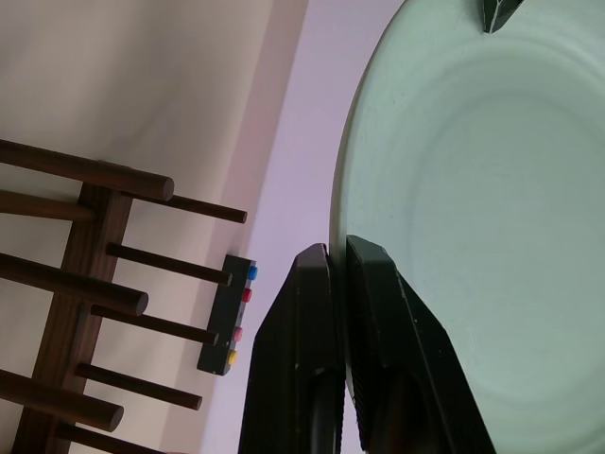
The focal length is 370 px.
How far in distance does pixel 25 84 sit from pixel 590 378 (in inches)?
10.42

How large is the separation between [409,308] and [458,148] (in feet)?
0.270

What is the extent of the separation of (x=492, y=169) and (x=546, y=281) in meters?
0.047

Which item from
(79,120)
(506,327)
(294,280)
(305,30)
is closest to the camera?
(294,280)

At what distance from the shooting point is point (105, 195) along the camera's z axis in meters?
0.222

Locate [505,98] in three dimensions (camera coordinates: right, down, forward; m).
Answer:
(0.080, -0.050, 0.142)

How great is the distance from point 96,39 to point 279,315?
0.207 m

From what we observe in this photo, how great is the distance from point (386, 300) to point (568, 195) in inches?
4.85

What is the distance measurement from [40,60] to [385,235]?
0.171 m

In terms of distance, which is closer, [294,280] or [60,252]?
[294,280]

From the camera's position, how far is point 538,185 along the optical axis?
0.468ft

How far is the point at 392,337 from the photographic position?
6.5 centimetres

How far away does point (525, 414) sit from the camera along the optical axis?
13.4 centimetres

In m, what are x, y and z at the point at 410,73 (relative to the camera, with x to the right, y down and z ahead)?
(0.035, -0.049, 0.116)

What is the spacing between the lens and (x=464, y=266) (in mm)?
127

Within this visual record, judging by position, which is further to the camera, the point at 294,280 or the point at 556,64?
the point at 556,64

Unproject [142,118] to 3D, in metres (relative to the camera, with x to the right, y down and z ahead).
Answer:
(-0.111, -0.079, 0.263)

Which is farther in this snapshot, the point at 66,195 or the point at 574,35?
the point at 66,195

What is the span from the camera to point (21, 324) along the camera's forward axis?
0.184 meters

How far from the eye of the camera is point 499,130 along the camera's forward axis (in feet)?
0.456

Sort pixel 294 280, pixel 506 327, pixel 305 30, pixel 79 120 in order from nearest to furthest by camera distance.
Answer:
1. pixel 294 280
2. pixel 506 327
3. pixel 79 120
4. pixel 305 30

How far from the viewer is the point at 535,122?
14.7 centimetres

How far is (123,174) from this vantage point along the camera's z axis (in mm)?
169
